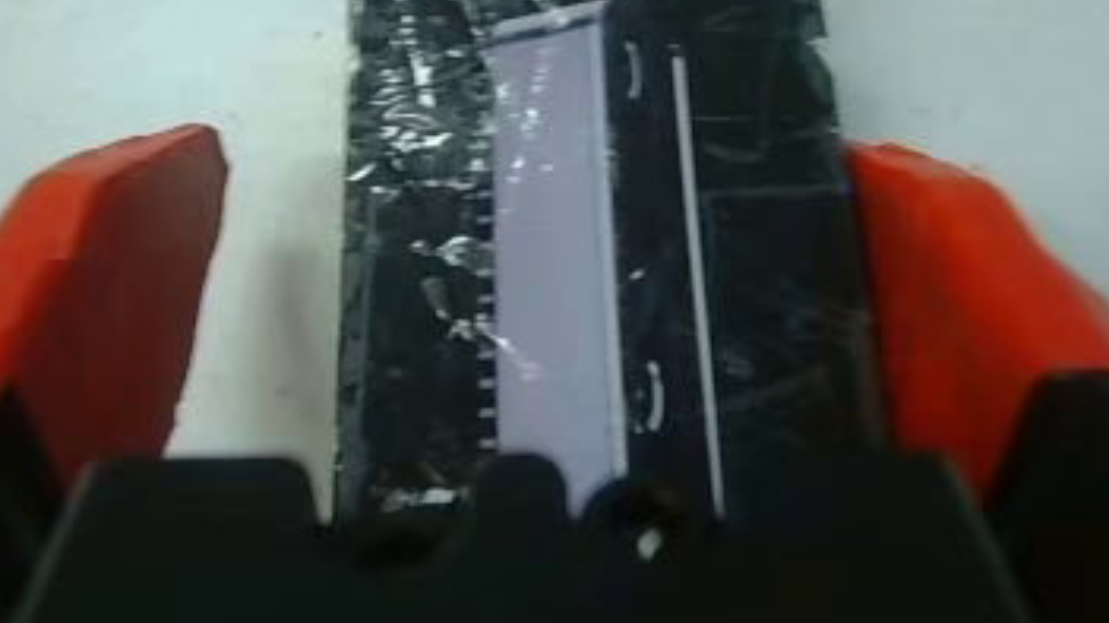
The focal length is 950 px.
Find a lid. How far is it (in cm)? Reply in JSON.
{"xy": [598, 210], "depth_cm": 10.6}
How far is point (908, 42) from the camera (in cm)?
14.4
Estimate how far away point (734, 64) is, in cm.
11.2
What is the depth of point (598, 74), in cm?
11.2
